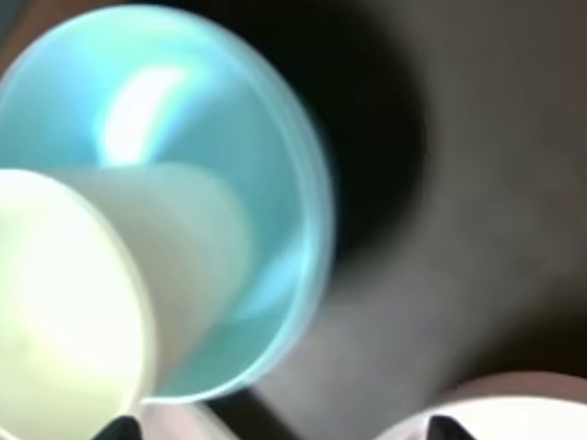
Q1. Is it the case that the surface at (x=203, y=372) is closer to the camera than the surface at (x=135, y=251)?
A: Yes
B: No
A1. B: No

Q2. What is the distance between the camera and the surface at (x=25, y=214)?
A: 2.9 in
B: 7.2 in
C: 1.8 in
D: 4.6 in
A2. B: 7.2 in

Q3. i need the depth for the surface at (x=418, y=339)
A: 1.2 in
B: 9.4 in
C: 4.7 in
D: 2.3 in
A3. B: 9.4 in

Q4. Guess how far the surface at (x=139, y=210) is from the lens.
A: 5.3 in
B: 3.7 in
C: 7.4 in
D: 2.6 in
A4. C: 7.4 in

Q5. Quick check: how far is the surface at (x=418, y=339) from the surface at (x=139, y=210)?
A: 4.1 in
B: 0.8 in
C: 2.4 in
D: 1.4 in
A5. A: 4.1 in

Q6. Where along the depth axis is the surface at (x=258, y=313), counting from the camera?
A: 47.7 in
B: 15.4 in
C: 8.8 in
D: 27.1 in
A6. C: 8.8 in

